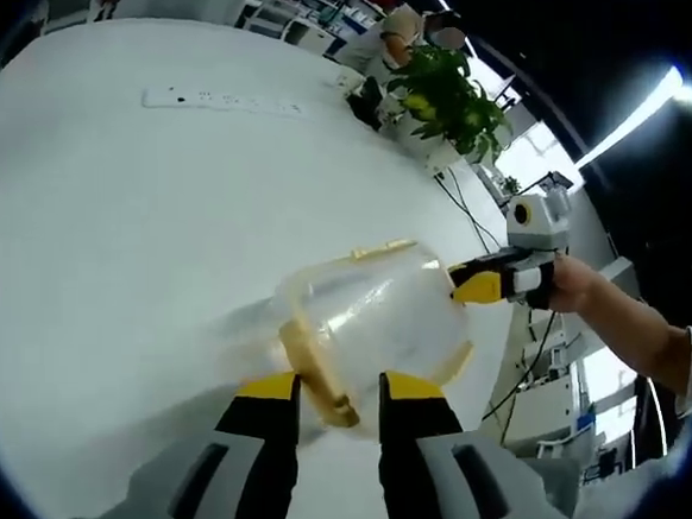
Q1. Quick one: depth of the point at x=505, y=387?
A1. Depth: 206.5 centimeters.

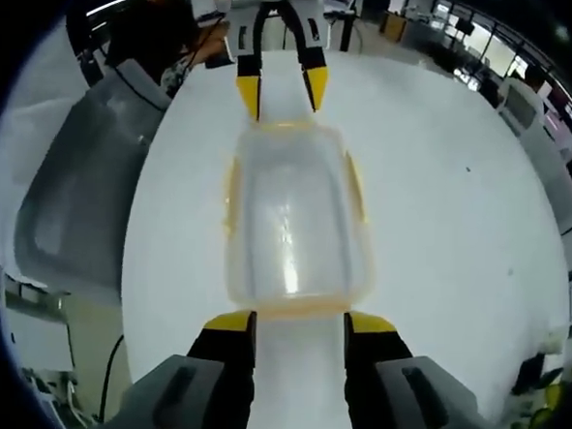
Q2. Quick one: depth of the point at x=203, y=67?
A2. Depth: 45.1 centimeters.

